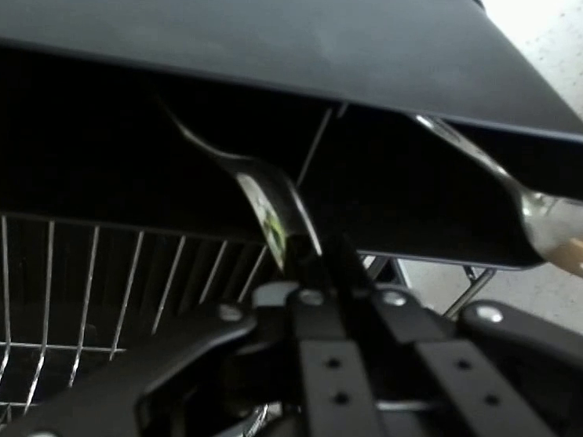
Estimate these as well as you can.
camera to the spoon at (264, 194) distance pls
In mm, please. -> 174 mm
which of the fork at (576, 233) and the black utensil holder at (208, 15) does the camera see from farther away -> The fork
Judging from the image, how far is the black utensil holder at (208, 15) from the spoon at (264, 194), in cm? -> 5.5 cm
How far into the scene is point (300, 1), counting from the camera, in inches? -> 7.5 in
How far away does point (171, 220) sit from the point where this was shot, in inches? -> 7.1 in
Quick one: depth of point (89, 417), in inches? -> 3.4 in
